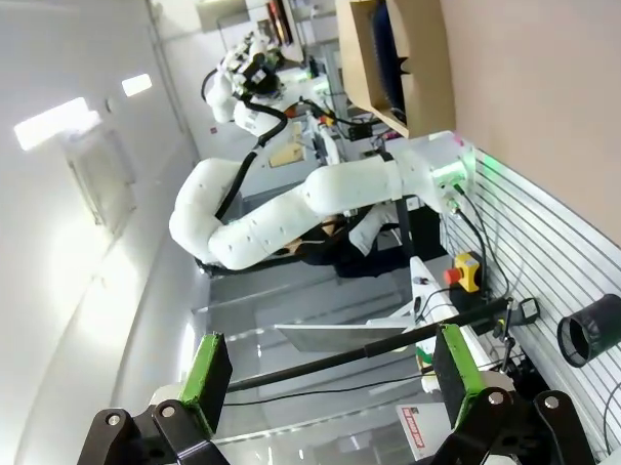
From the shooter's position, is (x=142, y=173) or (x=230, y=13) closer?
(x=142, y=173)

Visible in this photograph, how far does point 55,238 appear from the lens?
6.420ft

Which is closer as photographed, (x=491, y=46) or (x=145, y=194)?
(x=491, y=46)

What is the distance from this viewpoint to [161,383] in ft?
8.890

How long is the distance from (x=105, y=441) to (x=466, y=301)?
96.3cm

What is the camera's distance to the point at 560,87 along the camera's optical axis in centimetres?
29.6

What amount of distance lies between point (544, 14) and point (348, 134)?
6.944 feet

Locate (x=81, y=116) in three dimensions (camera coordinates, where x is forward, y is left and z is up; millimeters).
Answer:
(2552, 1868, 967)

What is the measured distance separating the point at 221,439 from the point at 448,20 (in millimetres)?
3133

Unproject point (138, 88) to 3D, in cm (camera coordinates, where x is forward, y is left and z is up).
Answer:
(401.8, 209.7, 178.1)

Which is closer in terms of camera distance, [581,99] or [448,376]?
[448,376]

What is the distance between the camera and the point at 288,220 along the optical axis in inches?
33.37

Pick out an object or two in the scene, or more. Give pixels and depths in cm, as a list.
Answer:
- box (432, 62): 49.7 cm

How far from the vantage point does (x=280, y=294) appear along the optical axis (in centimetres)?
422.4

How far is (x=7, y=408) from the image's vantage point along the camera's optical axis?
1160 millimetres

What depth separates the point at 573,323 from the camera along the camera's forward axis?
0.451 metres

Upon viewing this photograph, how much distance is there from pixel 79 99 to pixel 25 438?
257.0cm

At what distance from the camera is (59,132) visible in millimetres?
2215
